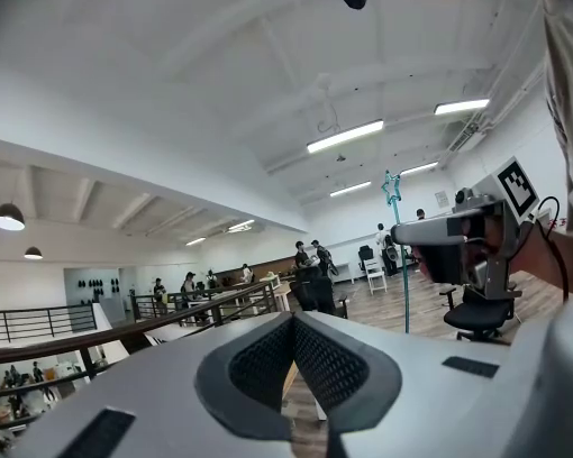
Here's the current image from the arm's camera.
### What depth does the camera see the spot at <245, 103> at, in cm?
~235.7 centimeters.

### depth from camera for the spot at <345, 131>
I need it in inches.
~87.3 inches.

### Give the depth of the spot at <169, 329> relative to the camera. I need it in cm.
~374.5 centimeters.

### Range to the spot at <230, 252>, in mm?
~6686 millimeters.

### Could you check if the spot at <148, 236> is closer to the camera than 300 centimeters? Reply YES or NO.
NO.

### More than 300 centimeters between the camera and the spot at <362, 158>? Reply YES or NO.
YES.

